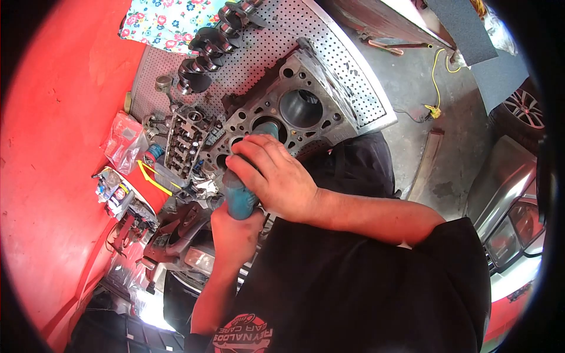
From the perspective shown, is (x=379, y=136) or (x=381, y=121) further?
(x=379, y=136)

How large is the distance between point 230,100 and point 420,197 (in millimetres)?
1768

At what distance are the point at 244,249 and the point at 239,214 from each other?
0.05 m

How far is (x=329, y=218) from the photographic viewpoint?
250 millimetres

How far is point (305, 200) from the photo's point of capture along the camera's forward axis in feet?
0.82

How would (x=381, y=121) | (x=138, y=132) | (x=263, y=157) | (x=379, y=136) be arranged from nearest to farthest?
(x=263, y=157)
(x=381, y=121)
(x=379, y=136)
(x=138, y=132)

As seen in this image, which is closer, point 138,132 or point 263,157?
point 263,157

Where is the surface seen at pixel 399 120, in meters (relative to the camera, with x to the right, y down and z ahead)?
(0.842, -0.424, 0.972)

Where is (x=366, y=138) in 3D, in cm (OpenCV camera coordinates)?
(28.8, -13.9, 51.3)

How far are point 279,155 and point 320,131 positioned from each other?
0.10 m

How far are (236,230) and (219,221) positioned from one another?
30mm

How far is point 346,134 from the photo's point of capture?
0.28m

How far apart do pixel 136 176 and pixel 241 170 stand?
1.03 m

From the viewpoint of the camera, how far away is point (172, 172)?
0.84 m

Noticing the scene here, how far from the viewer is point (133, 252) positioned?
467.1 cm

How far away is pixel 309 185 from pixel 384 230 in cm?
13.6

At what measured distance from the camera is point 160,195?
1.06 metres

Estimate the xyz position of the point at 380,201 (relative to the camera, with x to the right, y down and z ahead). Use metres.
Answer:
(0.159, 0.029, 0.243)

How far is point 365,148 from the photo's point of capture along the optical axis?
46.3 centimetres

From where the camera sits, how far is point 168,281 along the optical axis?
1.67 m

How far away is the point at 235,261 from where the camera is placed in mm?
236

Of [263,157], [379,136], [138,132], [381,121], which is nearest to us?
[263,157]
